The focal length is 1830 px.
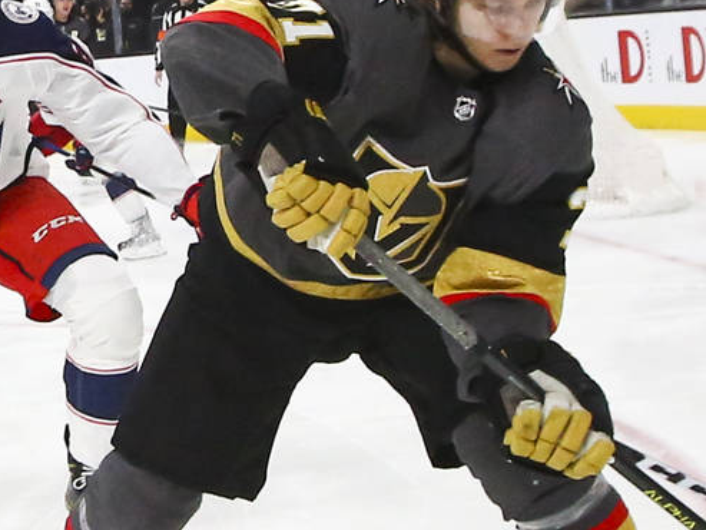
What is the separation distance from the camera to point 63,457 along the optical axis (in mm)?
3976

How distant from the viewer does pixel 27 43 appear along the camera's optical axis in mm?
3296

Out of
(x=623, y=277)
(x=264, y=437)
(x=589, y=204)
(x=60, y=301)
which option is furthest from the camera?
(x=589, y=204)

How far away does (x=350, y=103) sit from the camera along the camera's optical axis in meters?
2.11

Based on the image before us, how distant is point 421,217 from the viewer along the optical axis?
216 cm

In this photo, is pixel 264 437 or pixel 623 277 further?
pixel 623 277

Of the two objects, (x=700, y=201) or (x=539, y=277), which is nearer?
(x=539, y=277)

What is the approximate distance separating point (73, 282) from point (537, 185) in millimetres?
1411

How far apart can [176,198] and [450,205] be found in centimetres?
108

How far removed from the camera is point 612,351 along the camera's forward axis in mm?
4630

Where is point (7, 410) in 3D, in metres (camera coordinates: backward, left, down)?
(-4.49, 0.84, 0.35)

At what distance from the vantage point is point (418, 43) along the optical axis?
208 centimetres

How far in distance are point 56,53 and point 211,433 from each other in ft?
4.18

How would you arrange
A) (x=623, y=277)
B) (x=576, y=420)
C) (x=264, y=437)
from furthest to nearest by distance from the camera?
(x=623, y=277) → (x=264, y=437) → (x=576, y=420)

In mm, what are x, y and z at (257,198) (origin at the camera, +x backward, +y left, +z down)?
(-2214, 115, -80)

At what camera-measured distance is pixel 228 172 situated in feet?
7.46

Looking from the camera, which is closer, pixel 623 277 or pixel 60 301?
pixel 60 301

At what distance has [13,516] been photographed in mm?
3529

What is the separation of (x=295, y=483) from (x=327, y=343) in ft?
4.44

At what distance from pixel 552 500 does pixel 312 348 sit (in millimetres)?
369

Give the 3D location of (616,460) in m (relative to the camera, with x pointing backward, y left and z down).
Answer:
(-2.15, -0.31, 0.23)

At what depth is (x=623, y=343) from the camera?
4719 mm

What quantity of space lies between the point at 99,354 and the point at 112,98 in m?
0.47
